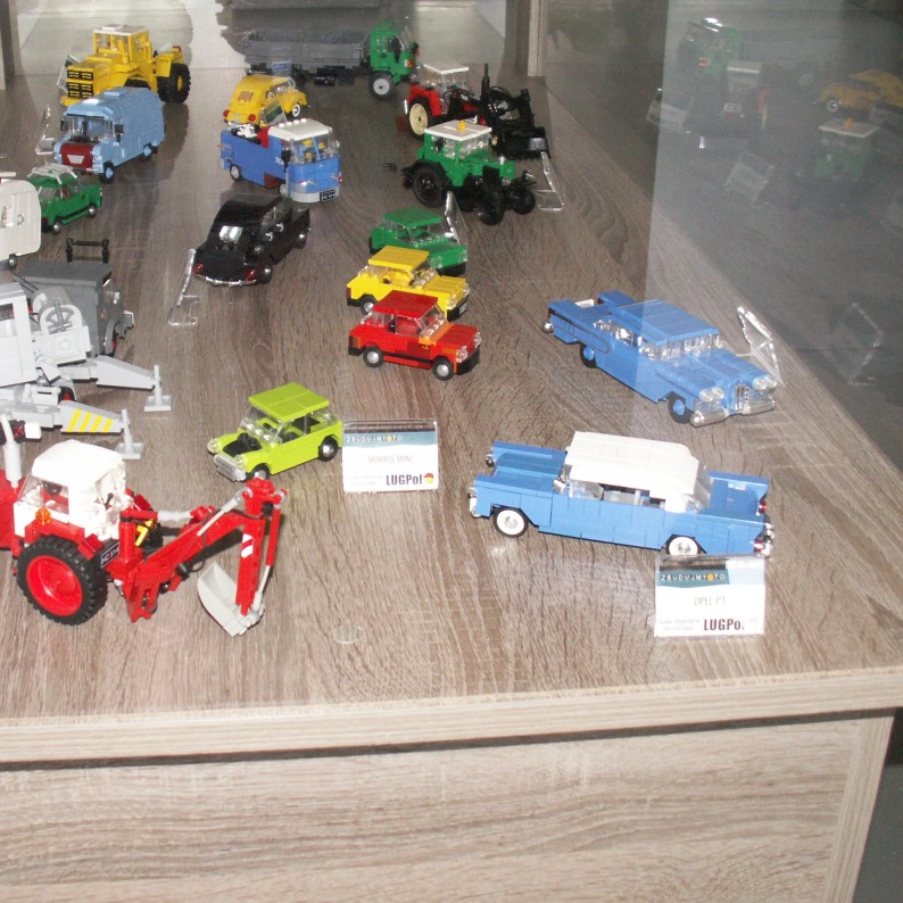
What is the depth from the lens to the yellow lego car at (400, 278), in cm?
95.6
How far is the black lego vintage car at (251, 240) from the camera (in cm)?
103.4
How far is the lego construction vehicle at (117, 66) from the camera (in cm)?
143.7
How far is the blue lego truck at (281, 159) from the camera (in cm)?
121.1
